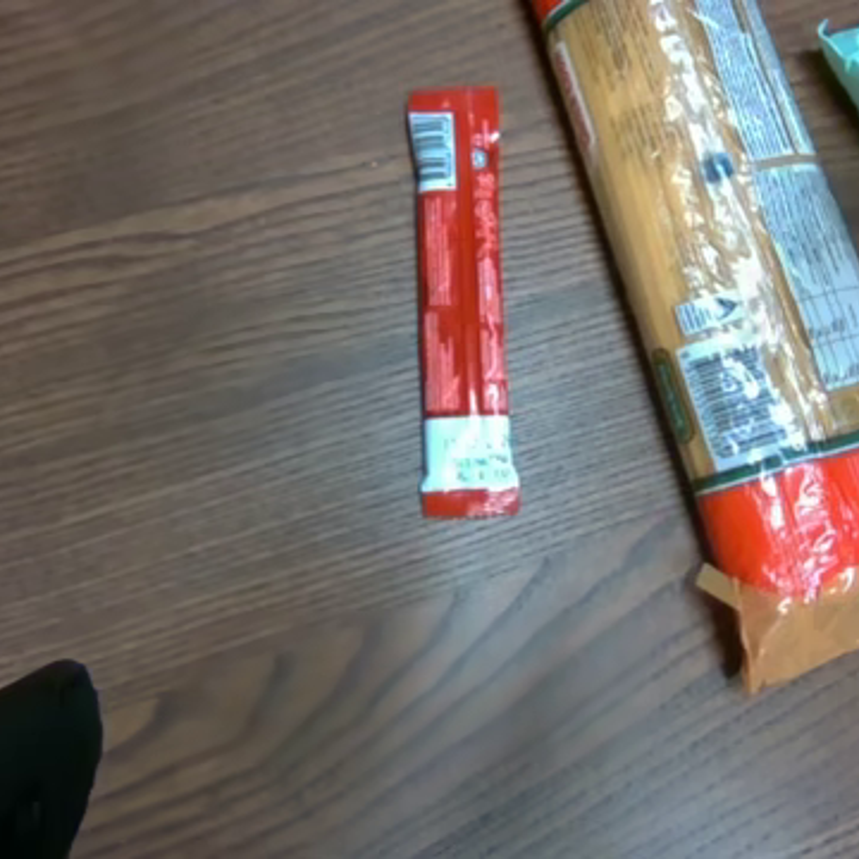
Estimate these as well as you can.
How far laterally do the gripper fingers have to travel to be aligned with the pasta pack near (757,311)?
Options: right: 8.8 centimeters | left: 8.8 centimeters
right: 8.8 centimeters
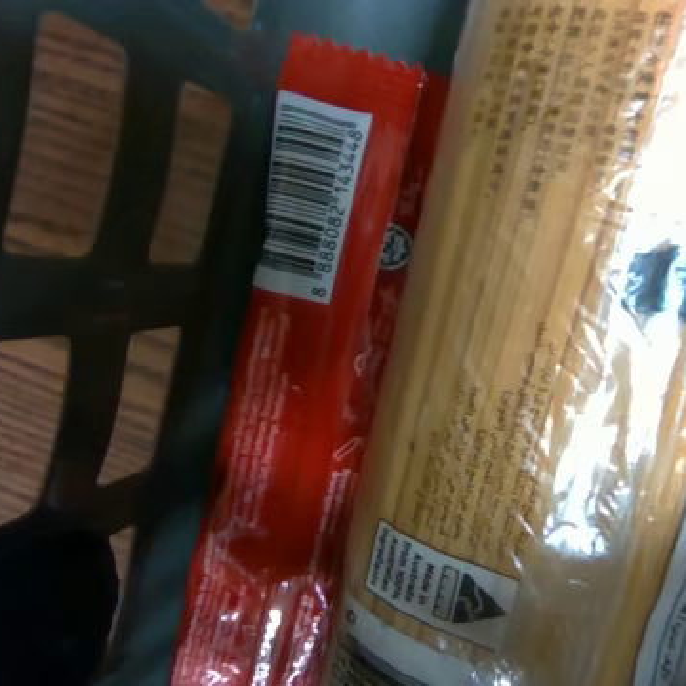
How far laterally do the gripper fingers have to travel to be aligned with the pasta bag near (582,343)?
right: 2.0 centimeters
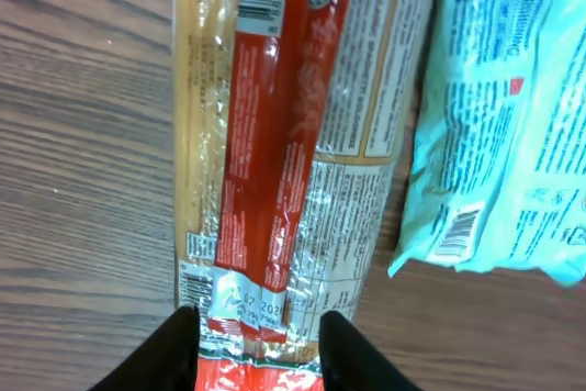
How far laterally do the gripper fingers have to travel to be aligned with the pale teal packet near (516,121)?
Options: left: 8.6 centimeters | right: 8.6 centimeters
right: 8.6 centimeters
